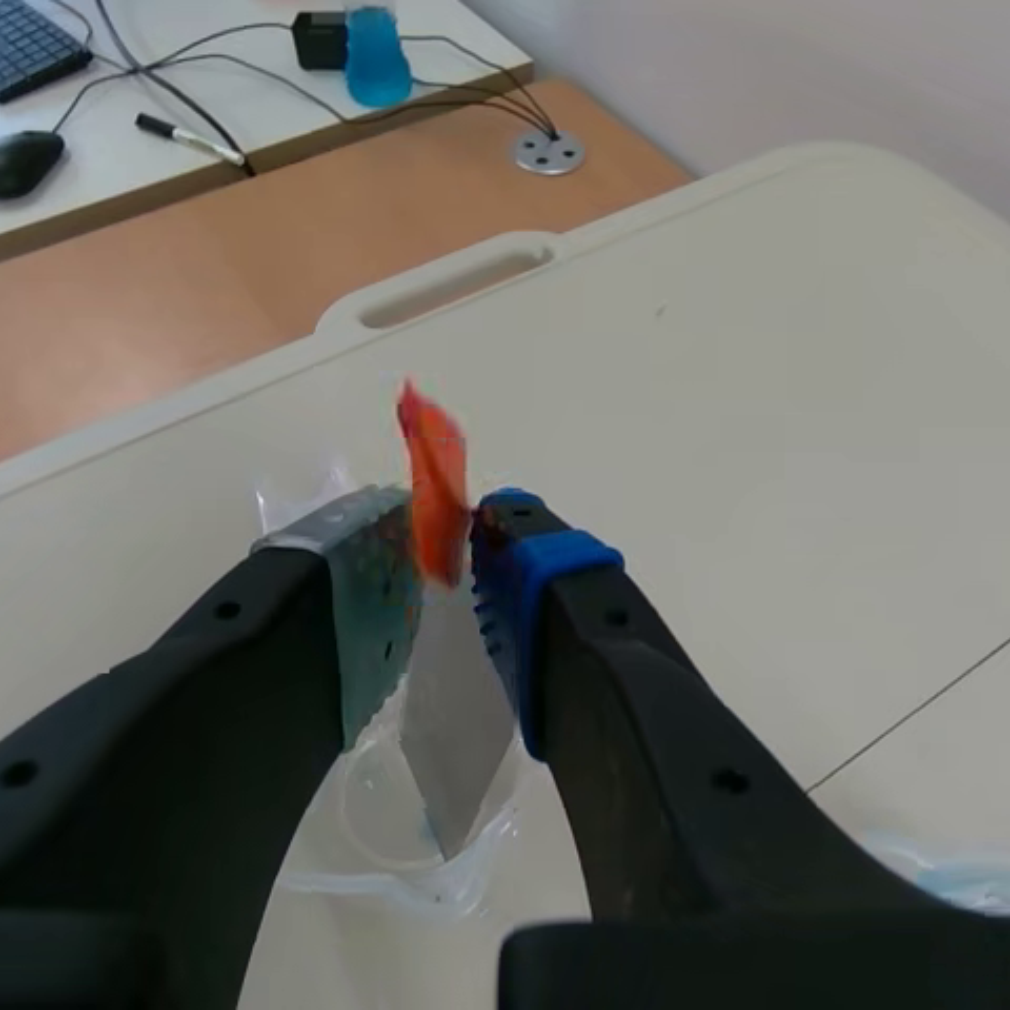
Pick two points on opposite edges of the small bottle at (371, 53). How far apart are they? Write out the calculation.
Physical size: about 5.5 cm
Opposite edges: (348, 53), (402, 53)
Apparent size = 402 - 348 = 54 px
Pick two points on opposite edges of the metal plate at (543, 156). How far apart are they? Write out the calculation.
Physical size: about 7.1 cm
Opposite edges: (512, 151), (583, 156)
Apparent size = sqrt((583 - 512)^2 + (156 - 151)^2) = 71 px
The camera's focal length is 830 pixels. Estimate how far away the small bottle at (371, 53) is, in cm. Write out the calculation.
Distance from the camera = focal length * physical size / apparent size = 830 * 5.5 / 54 = 84.5 cm
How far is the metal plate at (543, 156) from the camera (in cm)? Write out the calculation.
Distance from the camera = focal length * physical size / apparent size = 830 * 7.1 / 71 = 83.0 cm
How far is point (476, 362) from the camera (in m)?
0.36
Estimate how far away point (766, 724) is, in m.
0.27
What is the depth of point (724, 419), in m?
0.35
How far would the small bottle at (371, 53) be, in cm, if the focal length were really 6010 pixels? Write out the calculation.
Distance from the camera = focal length * physical size / apparent size = 6010 * 5.5 / 54 = 612.1 cm
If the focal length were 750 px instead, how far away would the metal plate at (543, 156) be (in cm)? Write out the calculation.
Distance from the camera = focal length * physical size / apparent size = 750 * 7.1 / 71 = 75.0 cm
